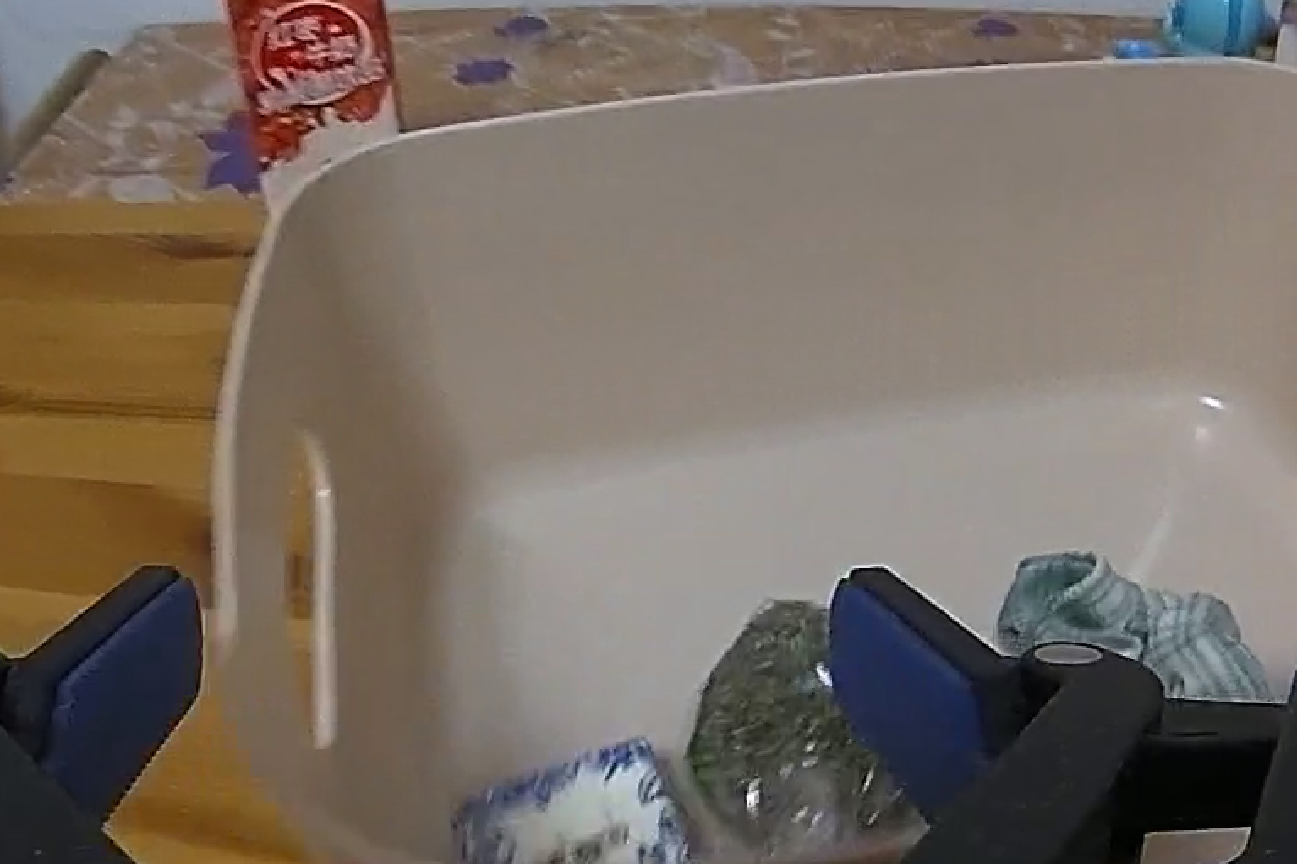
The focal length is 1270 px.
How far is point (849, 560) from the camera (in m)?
0.34
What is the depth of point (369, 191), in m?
0.30
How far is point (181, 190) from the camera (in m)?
0.54
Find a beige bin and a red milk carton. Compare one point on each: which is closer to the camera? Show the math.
Beige bin: at (946, 163), depth ≈ 32.5 cm
Red milk carton: at (315, 53), depth ≈ 43.3 cm
Compare the depths: 32.5 < 43.3
Answer: beige bin
